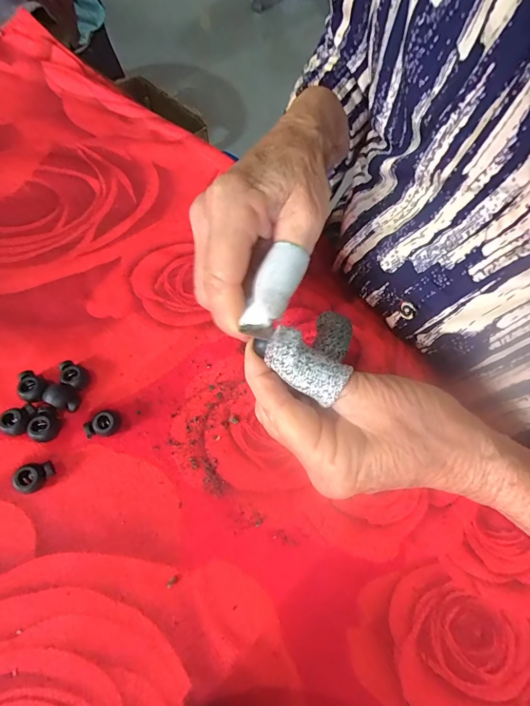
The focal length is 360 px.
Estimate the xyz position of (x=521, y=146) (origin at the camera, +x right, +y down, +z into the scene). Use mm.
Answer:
(102, -82, 142)

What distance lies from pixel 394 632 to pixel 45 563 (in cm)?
18.1

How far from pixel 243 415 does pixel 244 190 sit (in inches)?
5.11

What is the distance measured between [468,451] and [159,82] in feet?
5.542

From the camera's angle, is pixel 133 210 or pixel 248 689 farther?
pixel 133 210

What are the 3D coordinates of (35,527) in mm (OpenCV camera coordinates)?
(-121, 92, 189)

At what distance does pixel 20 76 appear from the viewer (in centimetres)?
34.7

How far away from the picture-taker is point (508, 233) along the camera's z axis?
6.16 inches

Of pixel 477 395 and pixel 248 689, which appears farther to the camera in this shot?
pixel 477 395

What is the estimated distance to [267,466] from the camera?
21.3 cm

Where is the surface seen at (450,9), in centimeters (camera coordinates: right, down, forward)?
(8.1, -15.1, 15.6)

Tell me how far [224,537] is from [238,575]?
1.9cm

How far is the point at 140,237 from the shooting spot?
0.882ft

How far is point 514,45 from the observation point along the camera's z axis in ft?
0.444

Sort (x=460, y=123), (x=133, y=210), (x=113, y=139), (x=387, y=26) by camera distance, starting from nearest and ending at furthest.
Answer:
(x=460, y=123)
(x=387, y=26)
(x=133, y=210)
(x=113, y=139)

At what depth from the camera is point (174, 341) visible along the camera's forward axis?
0.775 ft

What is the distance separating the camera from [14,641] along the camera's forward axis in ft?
0.549

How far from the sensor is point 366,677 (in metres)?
0.171

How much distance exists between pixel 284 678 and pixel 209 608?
46 mm

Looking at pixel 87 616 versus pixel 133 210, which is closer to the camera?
pixel 87 616

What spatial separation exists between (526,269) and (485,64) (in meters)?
0.085

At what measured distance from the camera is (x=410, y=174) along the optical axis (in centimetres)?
19.4

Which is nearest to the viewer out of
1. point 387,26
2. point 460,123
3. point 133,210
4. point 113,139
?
point 460,123
